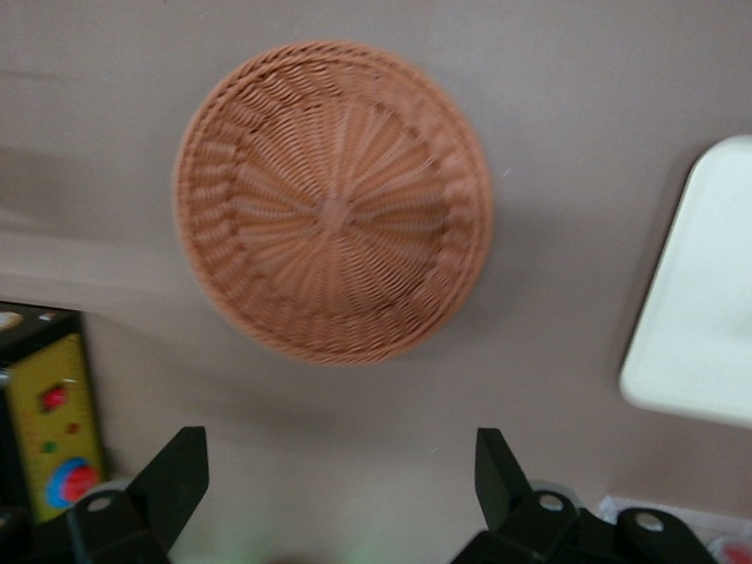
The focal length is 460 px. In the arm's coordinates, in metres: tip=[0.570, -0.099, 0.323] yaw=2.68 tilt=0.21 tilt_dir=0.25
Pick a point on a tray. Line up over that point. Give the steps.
Tray: pixel (706, 306)
Going straight down, the gripper lands at: (413, 249)
Offset right in the picture ~ 0.283 m
Offset up in the picture ~ -0.052 m
Picture right, in the arm's axes = (cos(yaw), sin(yaw)) = (cos(2.68), sin(2.68)) = (-0.895, 0.445)
Picture up, in the arm's axes = (-sin(yaw), cos(yaw)) = (-0.445, -0.895)
Move = offset right * picture right + offset up * picture up = 0.283 * (-0.895, 0.445) + (-0.052) * (-0.445, -0.895) = (-0.230, 0.172) m
Goal = tip + move = (0.570, -0.099) + (-0.230, 0.172) = (0.340, 0.073) m
Length of the move = sqrt((-0.230)**2 + 0.172**2) = 0.287 m
Lined up to begin with (within 0.02 m)? 0.287 >= 0.02, so no
